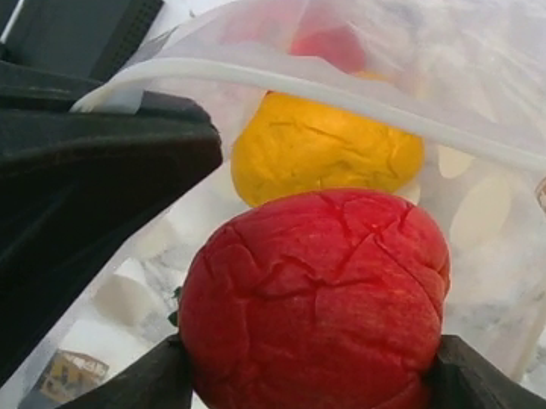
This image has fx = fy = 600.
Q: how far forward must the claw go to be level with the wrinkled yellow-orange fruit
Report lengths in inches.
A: ~4.3in
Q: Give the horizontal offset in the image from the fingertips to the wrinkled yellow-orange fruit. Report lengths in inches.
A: 0.4in left
